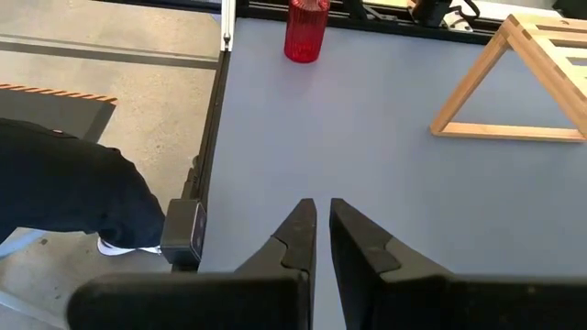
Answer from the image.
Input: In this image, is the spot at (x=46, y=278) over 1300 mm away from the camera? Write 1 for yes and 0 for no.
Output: 0
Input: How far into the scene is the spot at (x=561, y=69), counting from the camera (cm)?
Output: Somewhere near 24.4 cm.
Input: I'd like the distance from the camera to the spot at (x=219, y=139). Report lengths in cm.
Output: 37.0 cm or so.
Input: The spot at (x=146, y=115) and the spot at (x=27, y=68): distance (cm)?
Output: The distance is about 68.4 cm.
